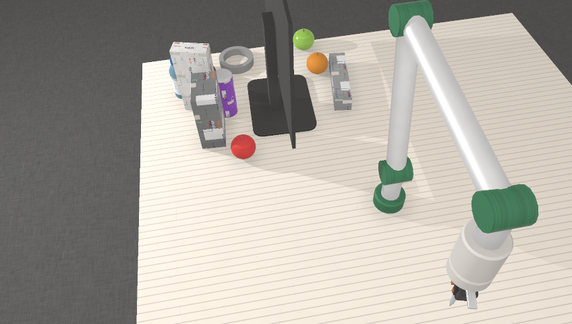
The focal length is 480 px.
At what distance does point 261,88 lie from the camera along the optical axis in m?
1.354

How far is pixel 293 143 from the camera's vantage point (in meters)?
1.053

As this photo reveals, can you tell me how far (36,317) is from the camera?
1.621 metres

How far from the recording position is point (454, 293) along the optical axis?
2.515ft

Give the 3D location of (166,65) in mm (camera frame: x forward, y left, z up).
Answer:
(1449, 361, 293)

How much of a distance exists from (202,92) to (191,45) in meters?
0.144

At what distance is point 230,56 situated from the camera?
146.3 centimetres

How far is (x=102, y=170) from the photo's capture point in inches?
79.35

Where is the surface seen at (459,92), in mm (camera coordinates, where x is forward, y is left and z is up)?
(689, -249, 100)

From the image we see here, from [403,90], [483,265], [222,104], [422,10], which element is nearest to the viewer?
[483,265]

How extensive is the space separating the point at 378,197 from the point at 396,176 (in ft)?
0.323

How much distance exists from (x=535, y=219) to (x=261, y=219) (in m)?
0.624

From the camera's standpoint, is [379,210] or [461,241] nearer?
[461,241]

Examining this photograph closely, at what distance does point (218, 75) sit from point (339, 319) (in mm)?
652

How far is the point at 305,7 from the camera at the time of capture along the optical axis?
271.9 centimetres

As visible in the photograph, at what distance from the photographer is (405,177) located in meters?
1.002

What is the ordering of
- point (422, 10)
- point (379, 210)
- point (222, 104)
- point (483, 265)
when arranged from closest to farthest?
1. point (483, 265)
2. point (422, 10)
3. point (379, 210)
4. point (222, 104)

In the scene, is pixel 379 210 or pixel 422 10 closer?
pixel 422 10

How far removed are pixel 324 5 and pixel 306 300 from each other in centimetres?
212.0

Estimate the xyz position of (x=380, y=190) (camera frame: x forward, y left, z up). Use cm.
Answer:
(109.1, -21.5, -6.4)

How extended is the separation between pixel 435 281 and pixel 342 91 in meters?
0.557

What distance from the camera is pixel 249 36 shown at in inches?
100.86

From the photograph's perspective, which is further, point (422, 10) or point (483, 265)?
point (422, 10)
